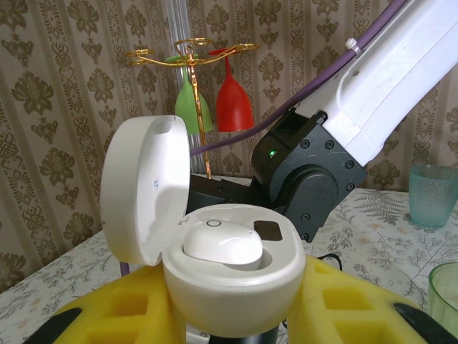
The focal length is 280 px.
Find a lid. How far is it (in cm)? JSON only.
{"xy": [145, 175], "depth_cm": 8.0}
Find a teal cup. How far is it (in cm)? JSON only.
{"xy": [433, 183], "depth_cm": 44.9}
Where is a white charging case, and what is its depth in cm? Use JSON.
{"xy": [230, 301], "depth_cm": 6.1}
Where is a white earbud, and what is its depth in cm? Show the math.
Position in the image: (213, 240)
Opposite edges: (186, 234), (261, 249)
Apparent span = sqrt((261 - 186)**2 + (249 - 234)**2) = 76 px
Physical span ~ 2.0 cm
Distance from the camera = focal length * physical span / apparent span = 280 * 2.0 / 76 = 7.4 cm
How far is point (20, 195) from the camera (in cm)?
47.3
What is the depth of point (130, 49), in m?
0.660
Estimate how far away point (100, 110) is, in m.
0.601
